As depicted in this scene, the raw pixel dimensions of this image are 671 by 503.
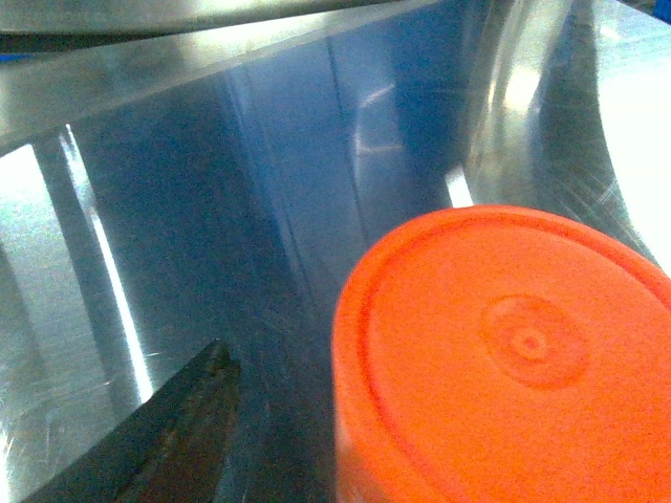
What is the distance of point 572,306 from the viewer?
0.06 metres

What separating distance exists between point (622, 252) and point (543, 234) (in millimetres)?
12

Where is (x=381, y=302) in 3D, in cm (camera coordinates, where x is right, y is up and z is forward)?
(0.5, -0.6, 6.1)

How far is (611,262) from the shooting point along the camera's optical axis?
0.06 metres

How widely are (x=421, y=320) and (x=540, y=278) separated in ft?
0.06

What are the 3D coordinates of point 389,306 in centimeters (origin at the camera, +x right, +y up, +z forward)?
(0.7, -0.7, 6.1)

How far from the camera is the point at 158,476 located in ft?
0.20

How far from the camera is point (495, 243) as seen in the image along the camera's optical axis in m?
0.06

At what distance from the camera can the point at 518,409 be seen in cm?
5.6

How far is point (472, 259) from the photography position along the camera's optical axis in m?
0.06

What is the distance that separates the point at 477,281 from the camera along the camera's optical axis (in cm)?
6.2

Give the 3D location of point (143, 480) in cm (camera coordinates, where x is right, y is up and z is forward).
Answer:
(-2.8, -3.1, 5.9)

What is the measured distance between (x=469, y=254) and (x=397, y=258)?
0.42 inches

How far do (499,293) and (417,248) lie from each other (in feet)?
0.04

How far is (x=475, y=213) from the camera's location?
67mm

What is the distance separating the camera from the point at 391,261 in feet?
0.21
